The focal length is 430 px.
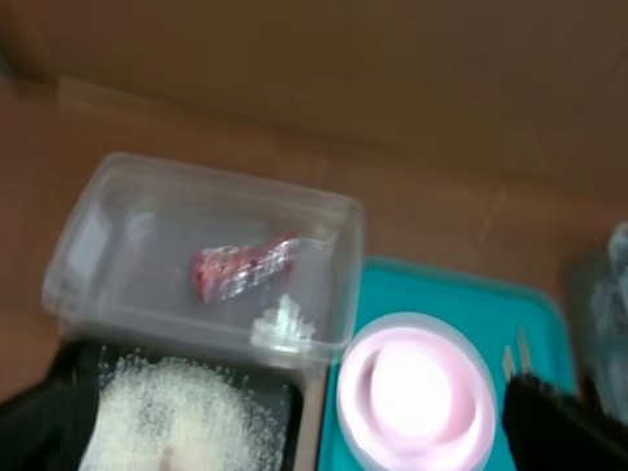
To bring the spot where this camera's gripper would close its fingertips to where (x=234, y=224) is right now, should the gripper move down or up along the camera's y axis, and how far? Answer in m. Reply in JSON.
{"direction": "up", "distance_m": 0.049}

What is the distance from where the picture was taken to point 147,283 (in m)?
0.526

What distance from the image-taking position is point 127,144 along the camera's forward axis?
25.05 inches

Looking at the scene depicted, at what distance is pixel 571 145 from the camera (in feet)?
2.080

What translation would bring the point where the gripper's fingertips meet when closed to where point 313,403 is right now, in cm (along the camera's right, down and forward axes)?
(0.3, 16.0, 39.3)

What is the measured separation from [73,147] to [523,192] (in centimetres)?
71.2

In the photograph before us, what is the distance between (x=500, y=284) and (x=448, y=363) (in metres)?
0.164

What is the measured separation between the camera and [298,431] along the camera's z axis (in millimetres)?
468

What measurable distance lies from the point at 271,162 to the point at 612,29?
1.498ft

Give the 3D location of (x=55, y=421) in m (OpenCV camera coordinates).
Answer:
(-0.048, 0.035, 0.077)

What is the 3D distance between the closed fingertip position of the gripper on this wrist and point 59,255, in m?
0.418

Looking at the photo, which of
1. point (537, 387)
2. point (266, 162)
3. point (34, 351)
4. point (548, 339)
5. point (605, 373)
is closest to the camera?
point (537, 387)

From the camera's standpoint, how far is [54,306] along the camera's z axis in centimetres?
48.5

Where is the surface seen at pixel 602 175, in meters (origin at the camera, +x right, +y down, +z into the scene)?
(0.452, -0.093, 0.674)

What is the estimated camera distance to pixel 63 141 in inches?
24.42

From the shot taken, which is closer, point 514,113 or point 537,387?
point 537,387

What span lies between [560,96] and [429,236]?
251mm

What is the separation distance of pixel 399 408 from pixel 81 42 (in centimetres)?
67.2

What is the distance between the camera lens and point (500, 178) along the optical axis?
0.713 metres

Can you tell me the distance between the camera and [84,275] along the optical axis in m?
0.478

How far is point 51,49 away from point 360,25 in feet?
1.567

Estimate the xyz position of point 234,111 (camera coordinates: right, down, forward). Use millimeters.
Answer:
(-128, -200, 684)

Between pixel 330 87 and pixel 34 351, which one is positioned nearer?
pixel 34 351

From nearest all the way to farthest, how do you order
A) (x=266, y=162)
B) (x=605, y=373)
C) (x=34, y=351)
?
1. (x=34, y=351)
2. (x=605, y=373)
3. (x=266, y=162)

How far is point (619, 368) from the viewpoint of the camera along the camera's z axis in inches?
19.92

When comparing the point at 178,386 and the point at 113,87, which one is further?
the point at 113,87

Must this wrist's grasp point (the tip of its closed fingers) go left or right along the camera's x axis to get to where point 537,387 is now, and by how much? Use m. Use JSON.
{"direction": "right", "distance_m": 0.048}
